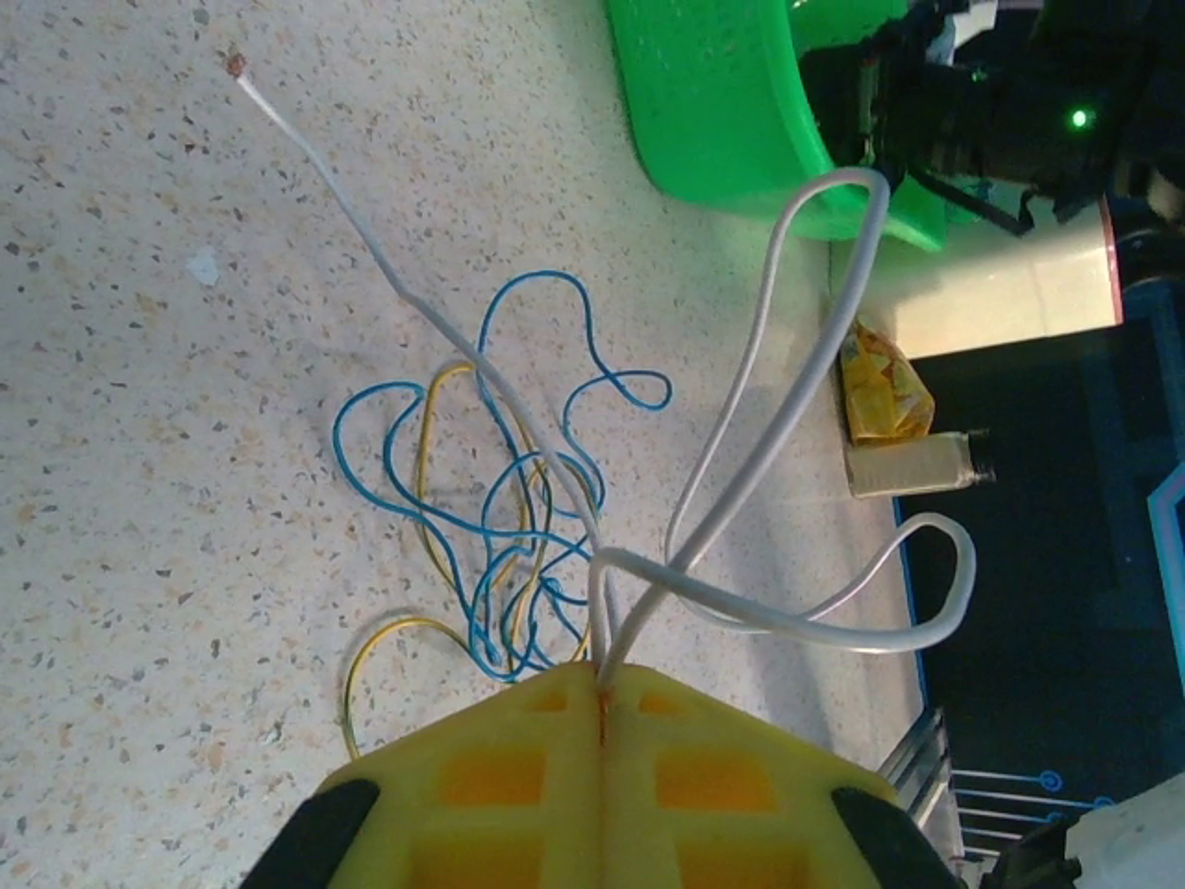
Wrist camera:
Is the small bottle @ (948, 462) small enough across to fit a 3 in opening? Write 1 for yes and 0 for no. 1
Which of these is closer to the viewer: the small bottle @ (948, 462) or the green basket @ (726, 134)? the green basket
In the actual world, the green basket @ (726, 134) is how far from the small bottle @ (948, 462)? about 0.338 m
